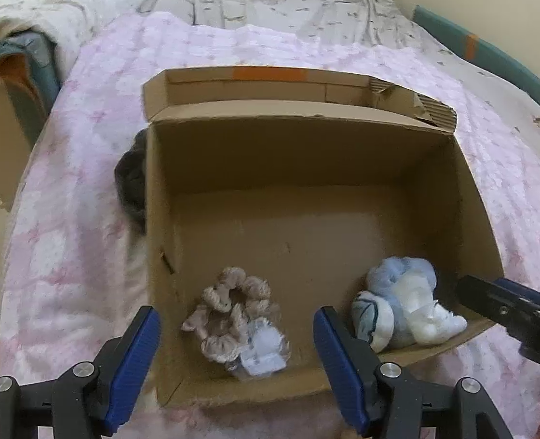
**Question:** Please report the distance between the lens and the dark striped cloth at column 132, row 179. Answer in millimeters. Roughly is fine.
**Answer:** 284 millimeters.

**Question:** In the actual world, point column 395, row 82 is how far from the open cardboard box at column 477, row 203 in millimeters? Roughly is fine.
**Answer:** 543 millimeters.

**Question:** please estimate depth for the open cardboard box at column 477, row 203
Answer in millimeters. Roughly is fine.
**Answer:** 229 millimeters.

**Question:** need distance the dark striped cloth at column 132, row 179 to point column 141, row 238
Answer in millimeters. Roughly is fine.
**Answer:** 63 millimeters.

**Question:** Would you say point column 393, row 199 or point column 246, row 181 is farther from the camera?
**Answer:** Point column 393, row 199.

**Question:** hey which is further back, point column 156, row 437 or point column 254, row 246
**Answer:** Point column 254, row 246.

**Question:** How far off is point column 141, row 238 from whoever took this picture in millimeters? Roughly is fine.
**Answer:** 284 millimeters.

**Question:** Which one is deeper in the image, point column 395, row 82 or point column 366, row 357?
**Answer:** Point column 395, row 82.

